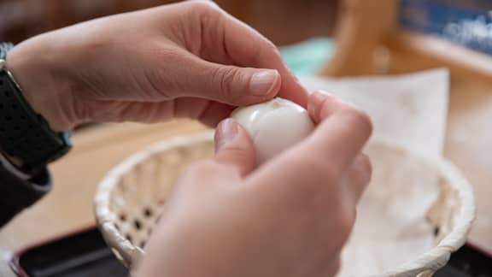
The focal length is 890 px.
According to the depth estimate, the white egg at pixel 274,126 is forty-three centimetres from the camera.
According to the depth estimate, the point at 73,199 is sixty-three centimetres from the camera.
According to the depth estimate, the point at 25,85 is fifty-two centimetres from the camera.
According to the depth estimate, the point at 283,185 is thirty-six centimetres from the camera.
